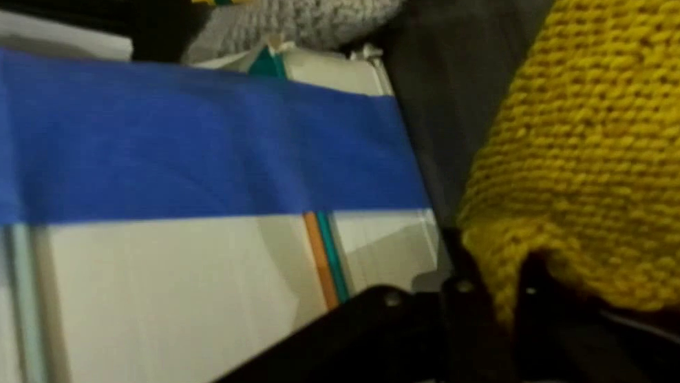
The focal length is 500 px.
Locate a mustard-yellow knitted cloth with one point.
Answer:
[661, 133]

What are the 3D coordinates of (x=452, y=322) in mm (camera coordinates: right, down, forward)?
(23, 27, 102)

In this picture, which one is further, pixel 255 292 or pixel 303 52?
pixel 303 52

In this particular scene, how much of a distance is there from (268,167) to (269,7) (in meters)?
0.081

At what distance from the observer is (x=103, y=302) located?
120 mm

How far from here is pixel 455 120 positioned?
17.6cm

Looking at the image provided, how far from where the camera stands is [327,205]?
0.531 ft

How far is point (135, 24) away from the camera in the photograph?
0.380 metres

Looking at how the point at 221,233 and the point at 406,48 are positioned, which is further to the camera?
the point at 406,48

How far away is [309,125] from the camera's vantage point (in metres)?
0.169

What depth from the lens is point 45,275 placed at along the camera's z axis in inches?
4.63

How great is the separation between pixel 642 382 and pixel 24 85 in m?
0.148

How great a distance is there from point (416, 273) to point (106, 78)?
4.28 inches

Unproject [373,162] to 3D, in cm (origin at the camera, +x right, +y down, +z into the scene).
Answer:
(1.2, -1.0, 17.8)

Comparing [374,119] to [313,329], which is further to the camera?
[374,119]

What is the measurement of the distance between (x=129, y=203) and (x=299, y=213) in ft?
0.155

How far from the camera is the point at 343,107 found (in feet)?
0.588

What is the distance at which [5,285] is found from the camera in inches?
4.57
